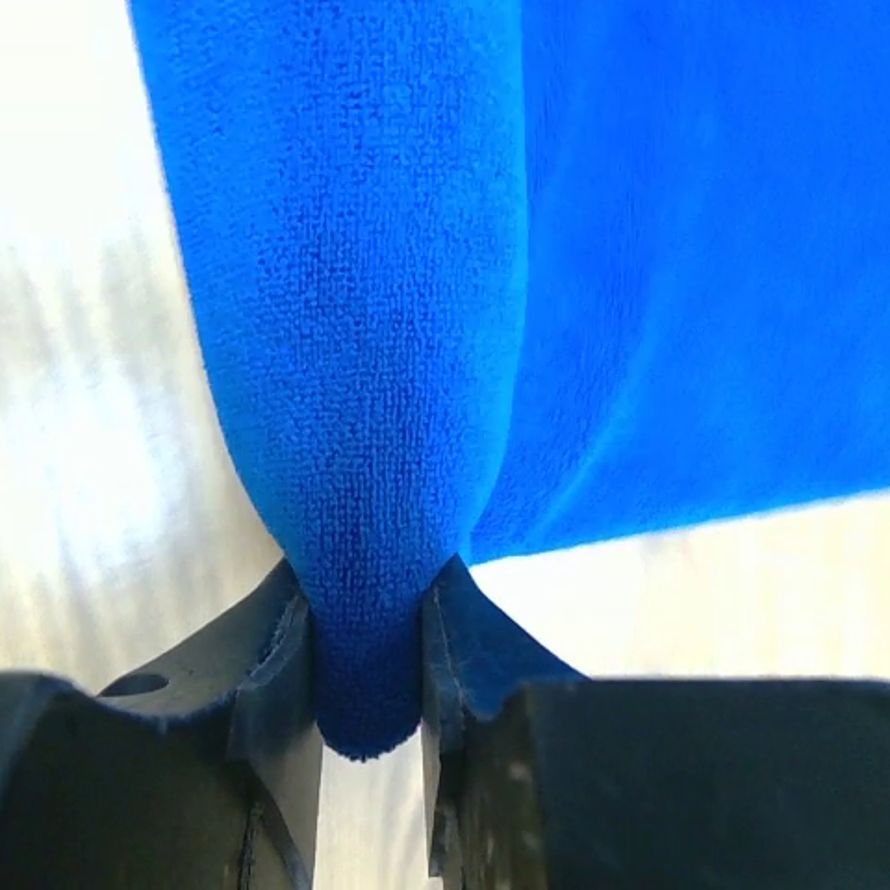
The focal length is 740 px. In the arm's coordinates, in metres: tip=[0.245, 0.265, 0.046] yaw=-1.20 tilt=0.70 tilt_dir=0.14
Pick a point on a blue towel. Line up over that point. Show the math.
Blue towel: pixel (362, 279)
Spot straight below the gripper: (363, 518)
Offset right in the image: about -0.007 m
Offset up in the image: about 0.051 m
Image right, in the arm's axes = (cos(yaw), sin(yaw)) = (cos(-1.20), sin(-1.20)) = (0.362, -0.932)
Image up, in the arm's axes = (-sin(yaw), cos(yaw)) = (0.932, 0.362)
Move = offset right * image right + offset up * image up = -0.007 * (0.362, -0.932) + 0.051 * (0.932, 0.362) = (0.045, 0.025) m
Goal = tip + move = (0.245, 0.265) + (0.045, 0.025) = (0.290, 0.290) m
Distance to move = sqrt(0.045^2 + 0.025^2) = 0.051 m
Already lined up (within 0.02 m)? 0.051 >= 0.02, so no
